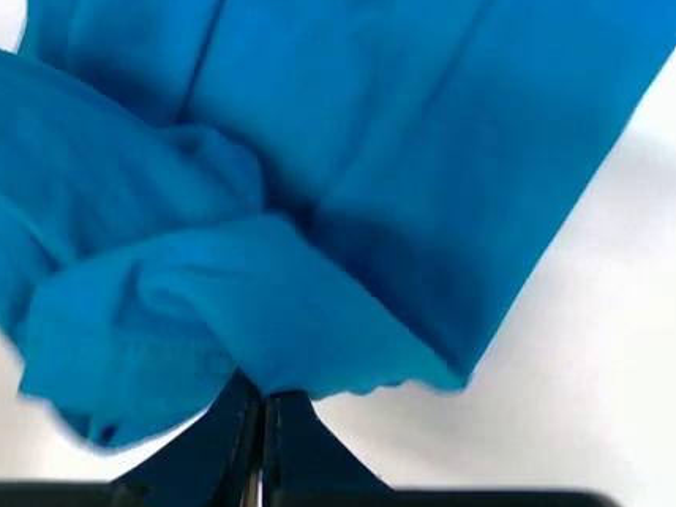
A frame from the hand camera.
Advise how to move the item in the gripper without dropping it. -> Keep the grip closed and lift slowly.
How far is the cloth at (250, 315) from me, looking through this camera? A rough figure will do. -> about 0.13 m
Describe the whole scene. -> A blue piece of fabric, folded and bunched on the left, fills much of the view against a pale, whitish background. At the bottom, the dark tips of a gripper meet at the fabric's lower edge. Nothing else stands out around it.
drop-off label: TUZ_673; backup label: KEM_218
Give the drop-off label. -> TUZ_673
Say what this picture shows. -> A dark gripper holds the edge of a crumpled blue cloth over a plain white surface.
